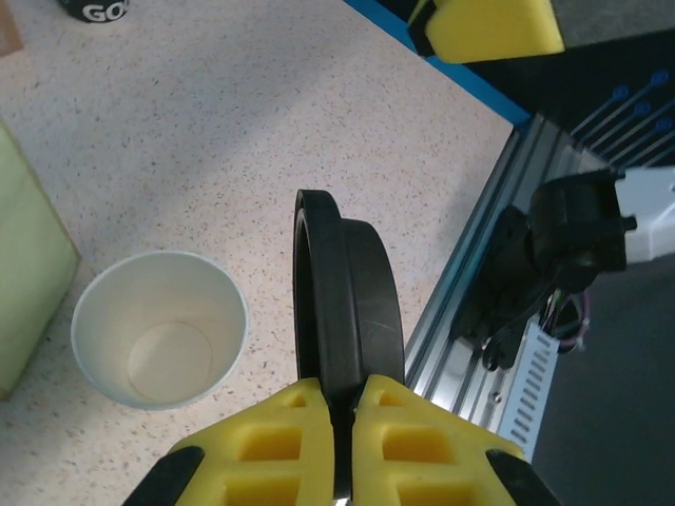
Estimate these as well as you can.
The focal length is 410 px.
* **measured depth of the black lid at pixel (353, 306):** 8.7 cm
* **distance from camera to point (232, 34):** 48.4 cm
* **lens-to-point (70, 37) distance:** 40.7 cm
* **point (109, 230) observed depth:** 33.9 cm
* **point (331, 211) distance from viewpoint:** 10.1 cm
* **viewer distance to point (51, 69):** 38.6 cm
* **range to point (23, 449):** 26.2 cm
